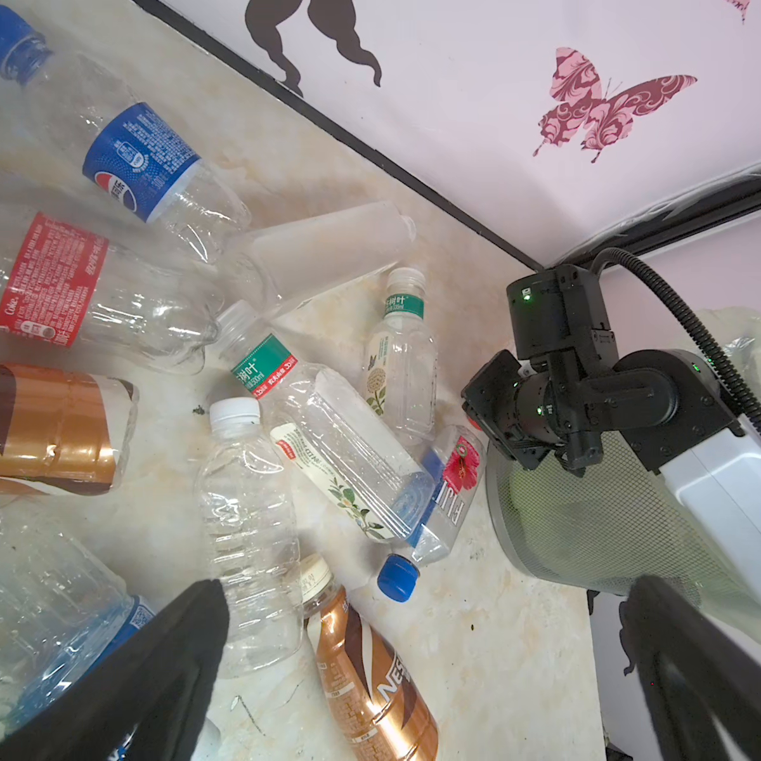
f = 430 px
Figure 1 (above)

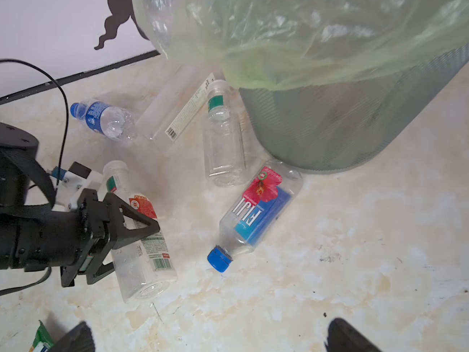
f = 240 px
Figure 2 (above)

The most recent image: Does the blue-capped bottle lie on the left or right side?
left

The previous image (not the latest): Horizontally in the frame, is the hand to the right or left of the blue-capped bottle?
right

